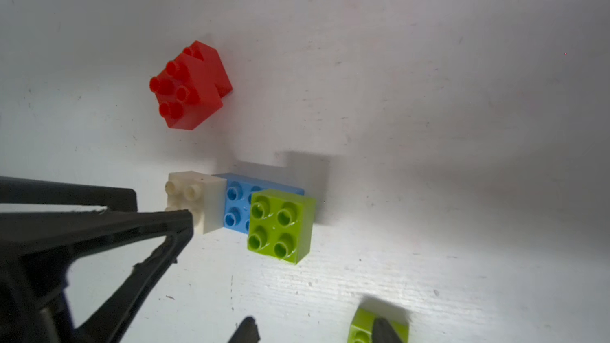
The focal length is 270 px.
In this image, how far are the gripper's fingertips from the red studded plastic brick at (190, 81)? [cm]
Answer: 14.2
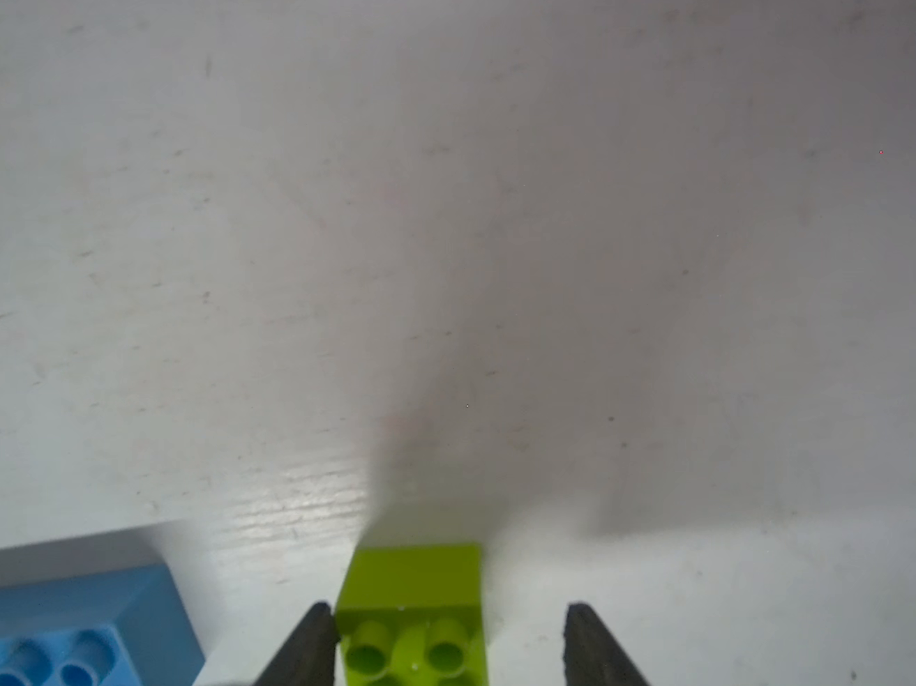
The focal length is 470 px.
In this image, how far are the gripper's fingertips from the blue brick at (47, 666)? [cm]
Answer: 8.9
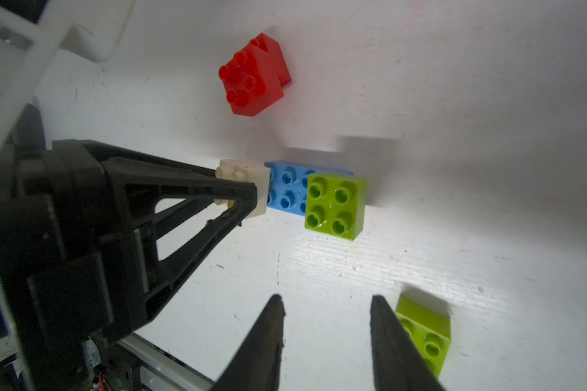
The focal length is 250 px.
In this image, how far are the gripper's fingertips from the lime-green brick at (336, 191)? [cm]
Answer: 5.9
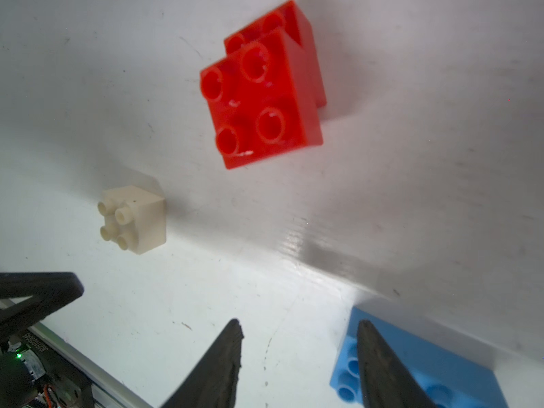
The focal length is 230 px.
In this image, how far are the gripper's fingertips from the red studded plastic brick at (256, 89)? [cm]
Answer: 8.8
